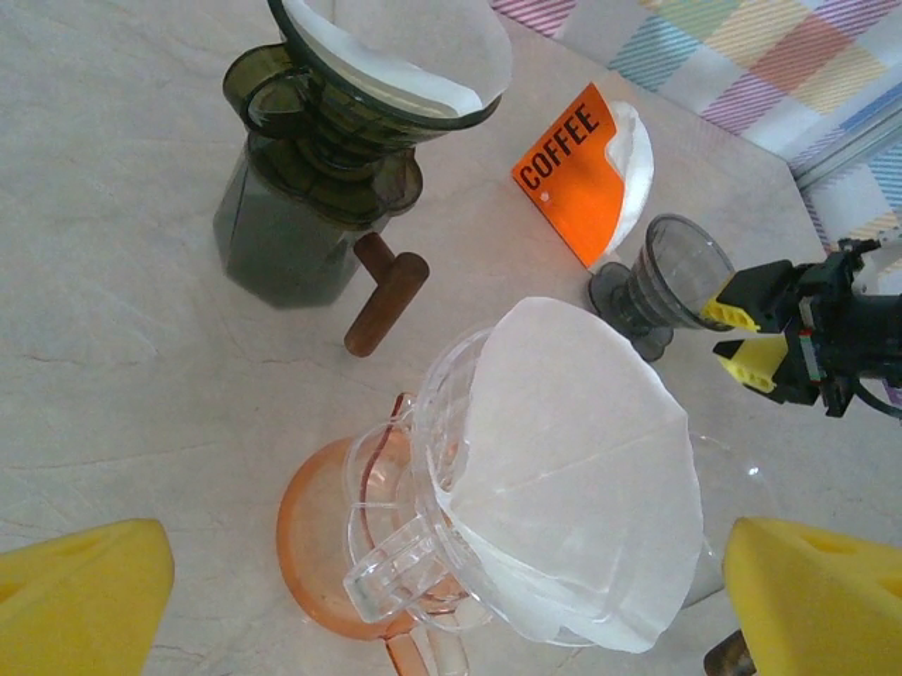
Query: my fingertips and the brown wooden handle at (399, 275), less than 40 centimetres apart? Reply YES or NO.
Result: YES
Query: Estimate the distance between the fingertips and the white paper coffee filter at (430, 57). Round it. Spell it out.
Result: twenty-two centimetres
